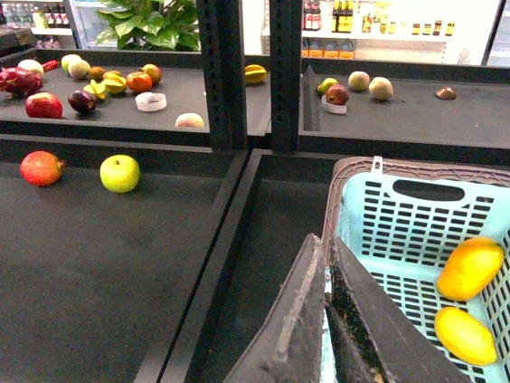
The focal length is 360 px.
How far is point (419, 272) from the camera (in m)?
0.611
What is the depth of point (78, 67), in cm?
145.7
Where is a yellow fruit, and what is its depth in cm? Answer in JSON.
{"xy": [467, 338], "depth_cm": 47.3}
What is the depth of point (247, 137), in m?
0.920
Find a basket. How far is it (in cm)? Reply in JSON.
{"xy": [402, 235], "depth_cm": 59.8}
